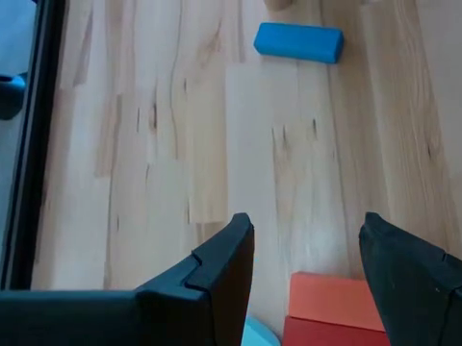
Question: Estimate the straight-line distance from the gripper tips to the red block near 337,308. In inches, please. No need to be exact.
Answer: 5

